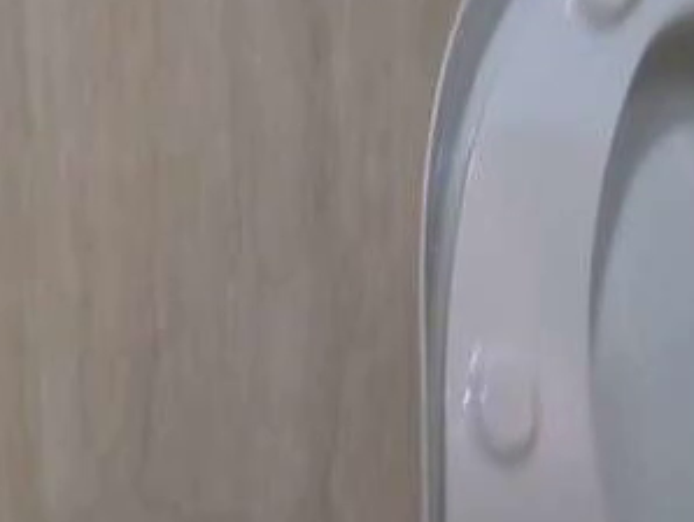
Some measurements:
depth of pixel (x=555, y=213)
About 44.5 cm.
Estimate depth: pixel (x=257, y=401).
About 69.0 cm.
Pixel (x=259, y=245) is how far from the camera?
About 70.6 cm.
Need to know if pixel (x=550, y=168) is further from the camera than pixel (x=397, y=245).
No.
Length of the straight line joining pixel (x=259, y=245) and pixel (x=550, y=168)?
About 32.3 cm.
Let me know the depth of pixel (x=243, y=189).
About 71.1 cm.
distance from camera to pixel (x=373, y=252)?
About 72.1 cm.
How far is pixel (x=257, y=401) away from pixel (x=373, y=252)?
About 15.1 cm.
